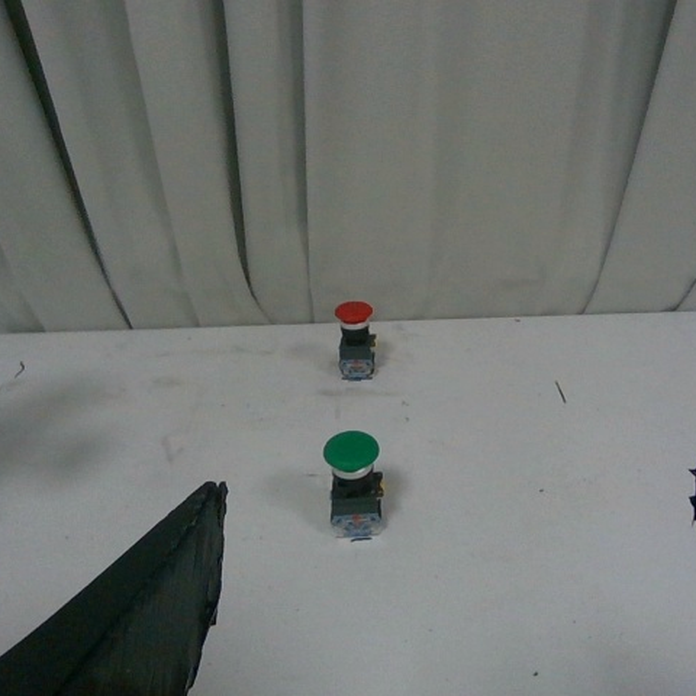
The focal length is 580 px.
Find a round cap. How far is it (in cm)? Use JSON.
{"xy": [350, 450], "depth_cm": 39.5}
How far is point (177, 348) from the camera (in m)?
0.676
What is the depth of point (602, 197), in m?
0.618
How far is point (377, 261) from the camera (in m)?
0.661
